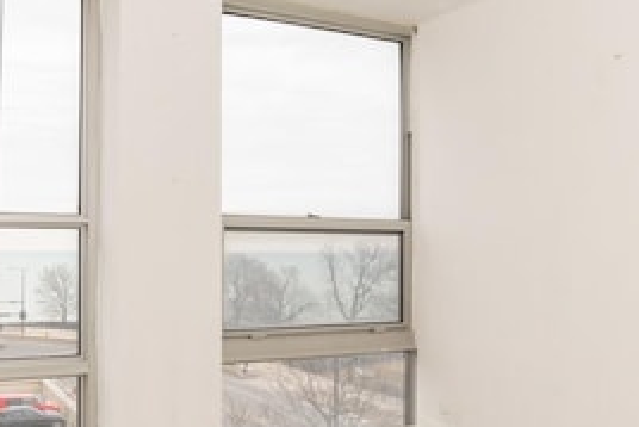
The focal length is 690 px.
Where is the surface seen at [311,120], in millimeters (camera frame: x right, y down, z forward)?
(-68, -576, 4359)

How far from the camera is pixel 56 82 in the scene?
11.8 ft

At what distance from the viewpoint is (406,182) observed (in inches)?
183

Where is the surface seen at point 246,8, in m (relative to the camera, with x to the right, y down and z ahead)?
(-0.44, -1.20, 4.09)

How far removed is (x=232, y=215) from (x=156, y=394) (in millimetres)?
1123

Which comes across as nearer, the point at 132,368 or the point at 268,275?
the point at 132,368

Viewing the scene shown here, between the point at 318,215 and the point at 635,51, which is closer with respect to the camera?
the point at 635,51

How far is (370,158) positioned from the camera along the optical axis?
15.1 feet

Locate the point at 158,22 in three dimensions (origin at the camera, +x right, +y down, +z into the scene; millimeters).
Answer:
(-806, -940, 3408)

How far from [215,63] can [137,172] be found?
0.71 m

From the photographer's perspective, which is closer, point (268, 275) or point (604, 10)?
point (604, 10)

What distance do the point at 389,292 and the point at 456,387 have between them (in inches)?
29.5

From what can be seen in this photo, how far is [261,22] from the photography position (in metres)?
4.21

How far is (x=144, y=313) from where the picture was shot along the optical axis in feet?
10.9

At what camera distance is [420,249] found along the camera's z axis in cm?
455

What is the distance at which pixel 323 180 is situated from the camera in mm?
4352

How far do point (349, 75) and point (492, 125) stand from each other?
101cm

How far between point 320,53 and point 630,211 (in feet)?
6.84

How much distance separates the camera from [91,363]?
3504 millimetres

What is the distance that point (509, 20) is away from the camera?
157 inches

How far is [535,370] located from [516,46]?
176cm
